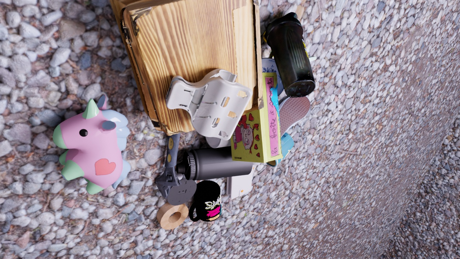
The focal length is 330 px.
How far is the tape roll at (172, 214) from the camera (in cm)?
99.2
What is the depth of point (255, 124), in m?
0.794
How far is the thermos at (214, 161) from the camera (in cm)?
90.8
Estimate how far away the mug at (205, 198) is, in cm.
100.5
